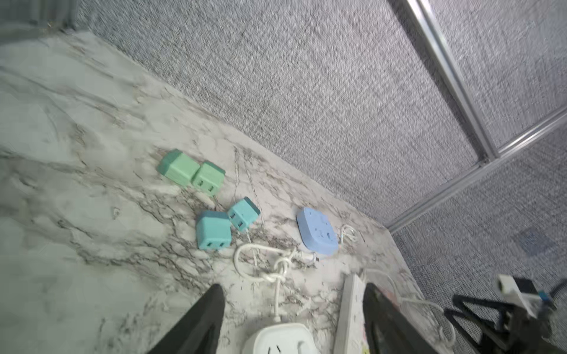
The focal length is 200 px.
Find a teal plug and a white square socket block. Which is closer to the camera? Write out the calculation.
Teal plug: pixel (245, 211), depth ≈ 32.4 cm
White square socket block: pixel (286, 338), depth ≈ 23.1 cm
Compare the depths: 23.1 < 32.4
Closer to the camera: white square socket block
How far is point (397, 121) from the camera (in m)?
0.62
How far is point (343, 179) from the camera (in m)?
0.73
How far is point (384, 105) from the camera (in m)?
0.58
